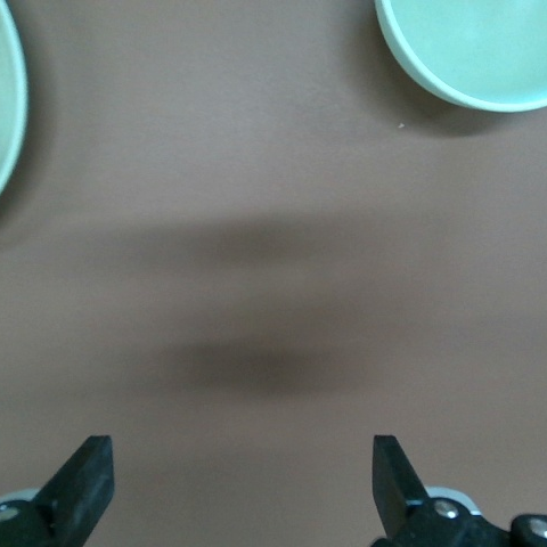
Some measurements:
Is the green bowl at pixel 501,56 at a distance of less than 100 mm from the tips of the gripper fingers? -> no
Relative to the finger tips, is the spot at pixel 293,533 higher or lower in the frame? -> lower
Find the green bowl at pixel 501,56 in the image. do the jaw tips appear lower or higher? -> lower
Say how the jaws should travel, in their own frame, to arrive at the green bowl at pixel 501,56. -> 139 mm to the right, 179 mm up, 97 mm forward
